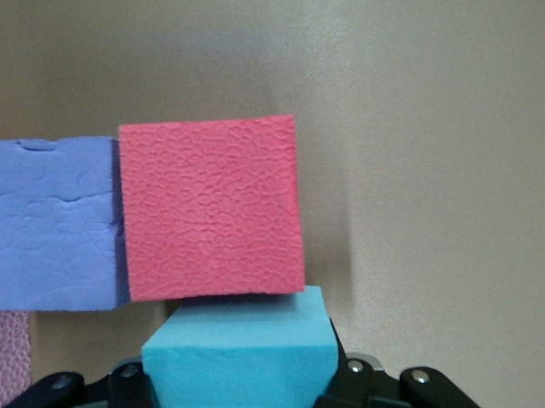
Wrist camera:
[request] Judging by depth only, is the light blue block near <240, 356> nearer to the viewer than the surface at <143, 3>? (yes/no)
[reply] yes
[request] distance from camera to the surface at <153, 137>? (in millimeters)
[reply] 122 mm
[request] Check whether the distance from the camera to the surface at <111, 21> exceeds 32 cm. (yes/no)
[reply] no
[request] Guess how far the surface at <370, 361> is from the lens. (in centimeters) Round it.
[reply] 12 cm
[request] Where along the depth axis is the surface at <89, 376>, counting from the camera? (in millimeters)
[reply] 176 mm
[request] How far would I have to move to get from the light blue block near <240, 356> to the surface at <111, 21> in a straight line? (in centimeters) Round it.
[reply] 17 cm
